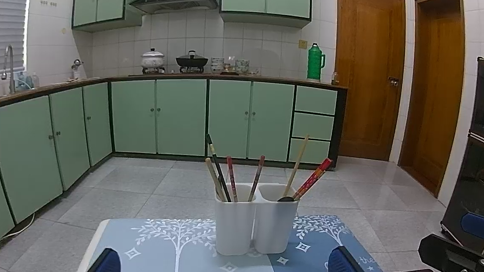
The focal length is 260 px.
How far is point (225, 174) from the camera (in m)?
2.158
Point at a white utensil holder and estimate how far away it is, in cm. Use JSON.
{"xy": [274, 216], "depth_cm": 45.5}
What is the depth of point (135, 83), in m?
2.164
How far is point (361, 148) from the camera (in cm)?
274.6
